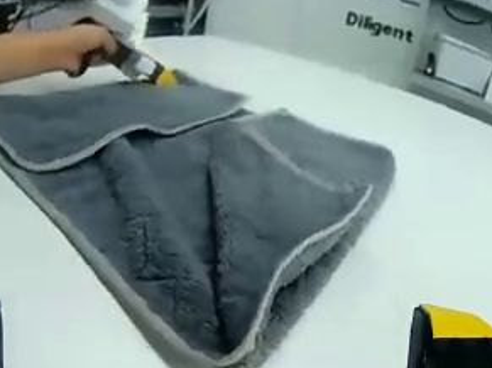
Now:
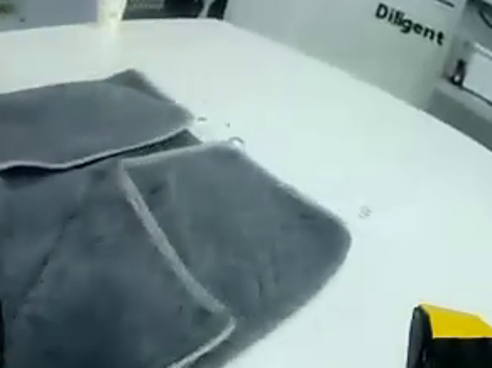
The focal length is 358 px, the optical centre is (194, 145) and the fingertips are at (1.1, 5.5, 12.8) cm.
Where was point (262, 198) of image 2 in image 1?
[326, 142]
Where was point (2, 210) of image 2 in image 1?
[143, 163]
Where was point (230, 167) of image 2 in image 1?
[295, 125]
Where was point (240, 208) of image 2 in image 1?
[315, 146]
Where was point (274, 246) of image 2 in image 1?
[350, 164]
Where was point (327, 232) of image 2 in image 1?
[379, 155]
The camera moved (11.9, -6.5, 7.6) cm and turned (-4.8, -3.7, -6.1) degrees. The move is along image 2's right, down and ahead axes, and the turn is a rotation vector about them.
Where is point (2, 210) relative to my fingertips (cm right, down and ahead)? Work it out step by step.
Match in image 1: (143, 163)
Lens distortion: too large to triangulate
Depth by eye ≈ 23.8 cm
Right of the camera ≈ -14.4 cm
Down from the camera ≈ 4.9 cm
Offset = (right, down, depth) − fingertips = (-14.4, 4.9, 23.8) − (1.1, 5.5, 12.8) = (-15.5, -0.6, 11.0) cm
Between the fingers? no
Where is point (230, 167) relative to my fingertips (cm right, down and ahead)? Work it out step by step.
Match in image 1: (295, 125)
Lens distortion: small
With the camera's turn undone = (295, 125) rotated by (4.8, 3.7, 6.1) degrees = (324, 106)
Parallax in x = 324 − 230 = 94 px
Pixels from centre = 324 − 194 = 130 px
Depth = (focal length × move right − pixels from centre × move ahead) ÷ parallax = (358 × 11.9 − 130 × 7.6) ÷ 94 = (4260.2 − 988) ÷ 94 = 3272.2 ÷ 94 = 34.8 cm
Right of the camera = (x − centre x) × depth ÷ focal length = (230 − 194) × 34.8 ÷ 358 = 3.5 cm
Down from the camera = (y − centre y) × depth ÷ focal length = (167 − 145) × 34.8 ÷ 358 = 2.1 cm
Offset = (right, down, depth) − fingertips = (3.5, 2.1, 34.8) − (1.1, 5.5, 12.8) = (2.4, -3.4, 22.0) cm
Between the fingers? no
